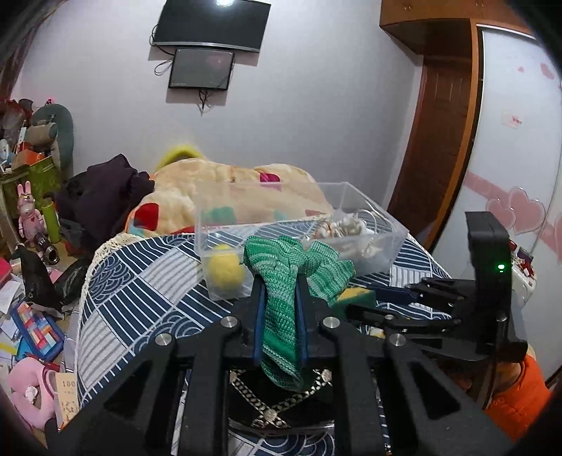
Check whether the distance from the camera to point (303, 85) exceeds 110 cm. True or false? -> true
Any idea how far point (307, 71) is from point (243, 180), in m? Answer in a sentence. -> Going straight from point (307, 71) to point (243, 180) covers 1.237 m.
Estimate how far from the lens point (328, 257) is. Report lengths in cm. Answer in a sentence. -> The camera sees point (328, 257) at a depth of 14.9 cm.
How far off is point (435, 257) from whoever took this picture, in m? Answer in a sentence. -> The distance from the camera to point (435, 257) is 1.225 m.
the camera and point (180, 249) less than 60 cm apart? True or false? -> true
